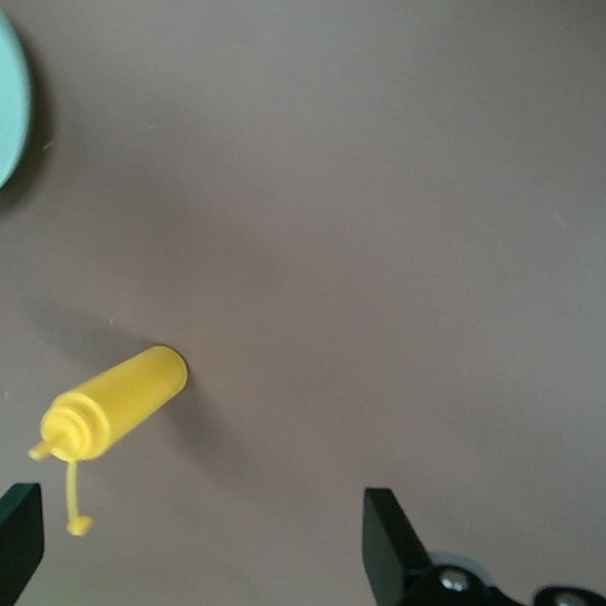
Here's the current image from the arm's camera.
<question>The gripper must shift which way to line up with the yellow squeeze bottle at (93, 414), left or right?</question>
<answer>left</answer>
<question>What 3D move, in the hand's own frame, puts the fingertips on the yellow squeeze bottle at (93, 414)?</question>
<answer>0.085 m to the left; 0.037 m down; 0.189 m forward</answer>
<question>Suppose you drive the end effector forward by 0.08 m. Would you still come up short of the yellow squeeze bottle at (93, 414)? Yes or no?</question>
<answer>yes</answer>
